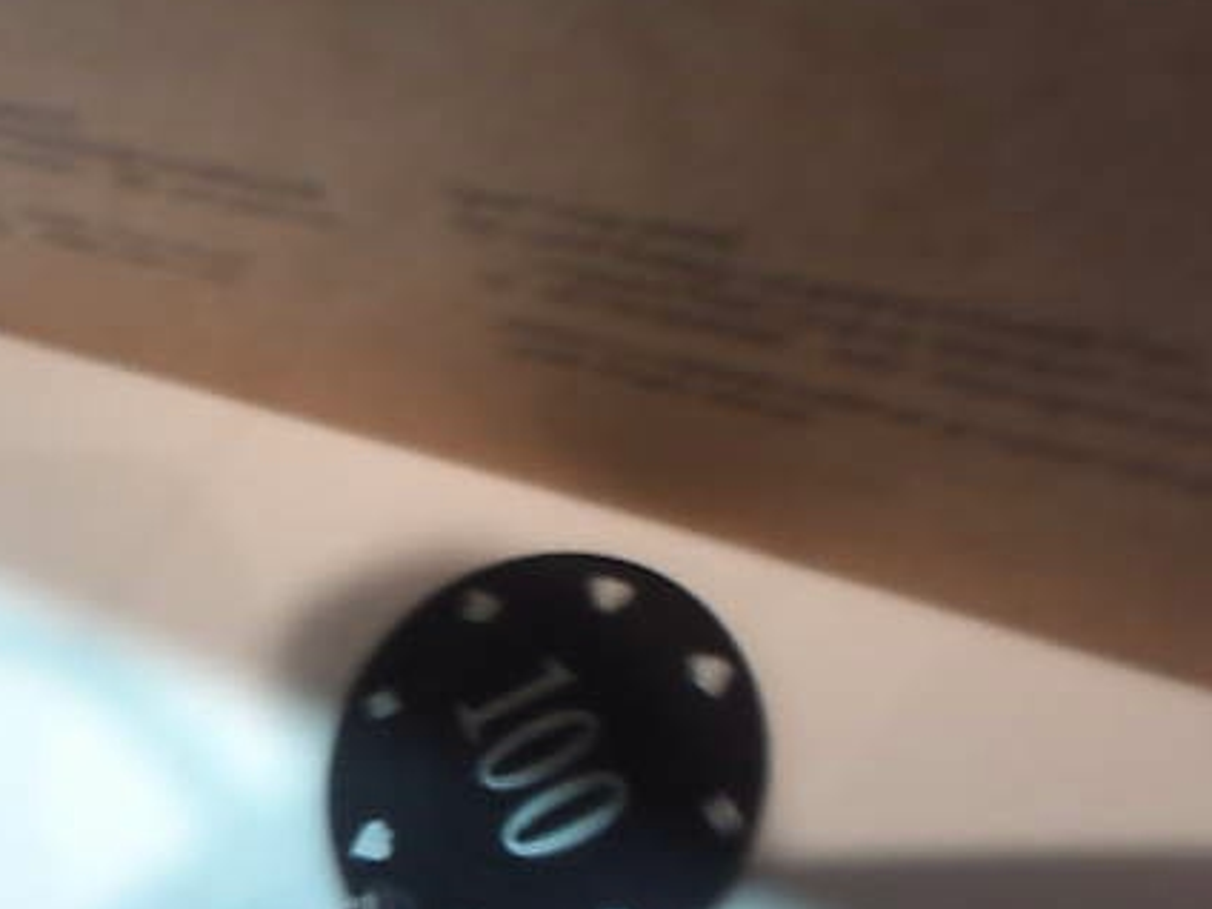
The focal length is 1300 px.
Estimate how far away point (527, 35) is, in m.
0.08
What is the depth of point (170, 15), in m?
0.10
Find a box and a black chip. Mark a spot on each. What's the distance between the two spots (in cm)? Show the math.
Box: at (864, 175), depth ≈ 7.7 cm
Black chip: at (553, 733), depth ≈ 11.1 cm
Gap across the image ≈ 4.5 cm
Depth gap = 11.1 − 7.7 = 3.4 cm
Total distance = √(gap across the image² + depth gap²) = √(4.5² + 3.4²) = 5.6 cm
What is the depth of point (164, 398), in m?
0.15
